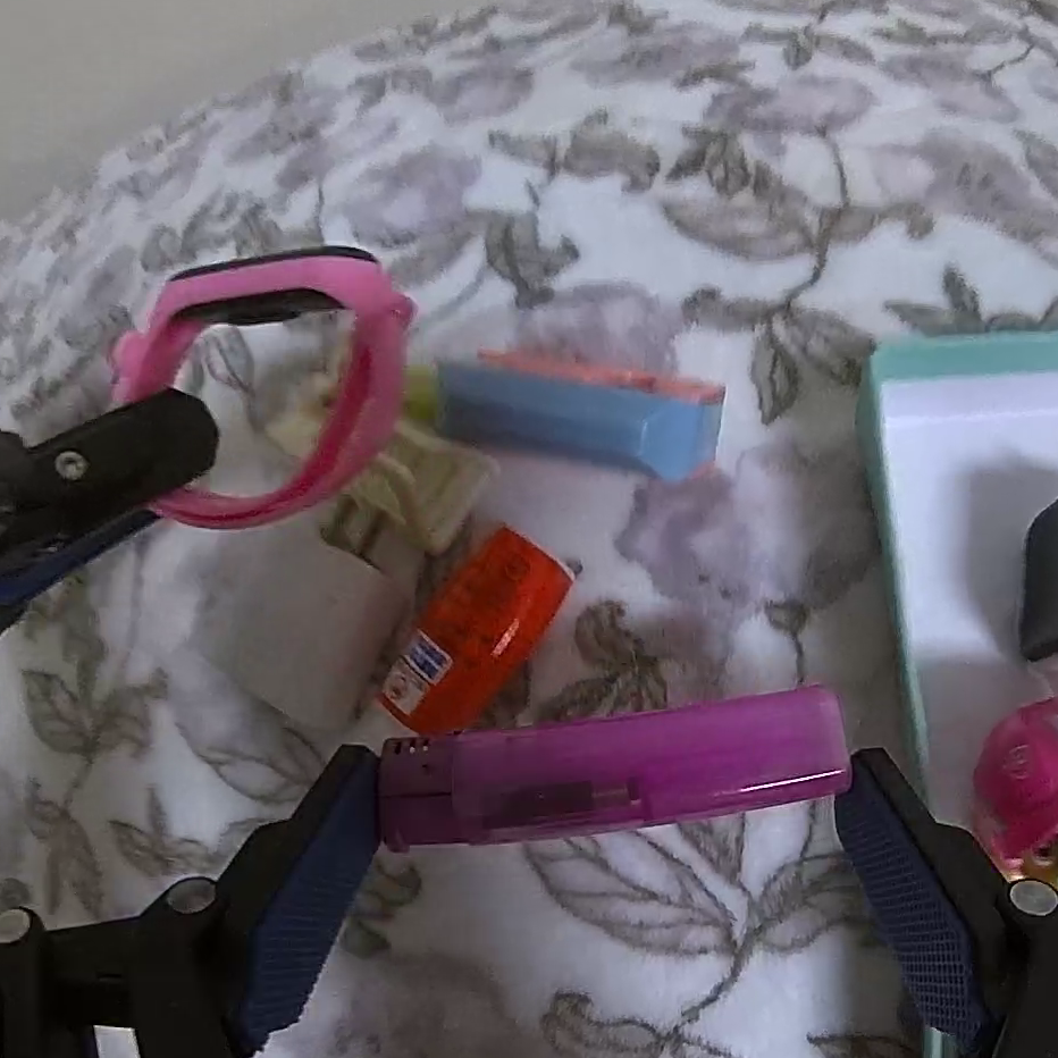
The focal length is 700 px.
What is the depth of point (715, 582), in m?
0.17
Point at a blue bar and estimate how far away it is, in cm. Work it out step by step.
Pixel: (579, 418)
Opposite edges: (555, 459), (571, 363)
Size in the image = sqrt((571 - 555)^2 + (459 - 363)^2) = 97 px
Real size: about 2.3 cm
Depth = focal length * real size / size in the image = 700 * 2.3 / 97 = 16.6 cm
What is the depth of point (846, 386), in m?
0.18
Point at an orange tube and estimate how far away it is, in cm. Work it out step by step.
Pixel: (479, 628)
Opposite edges: (426, 600), (516, 671)
Size in the image = sqrt((516 - 426)^2 + (671 - 600)^2) = 115 px
Real size: about 2.7 cm
Depth = focal length * real size / size in the image = 700 * 2.7 / 115 = 16.4 cm
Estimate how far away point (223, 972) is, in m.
0.06
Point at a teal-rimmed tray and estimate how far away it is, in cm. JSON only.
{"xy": [886, 490], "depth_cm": 13.7}
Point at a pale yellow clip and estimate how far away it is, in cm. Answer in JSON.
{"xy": [420, 480], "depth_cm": 16.6}
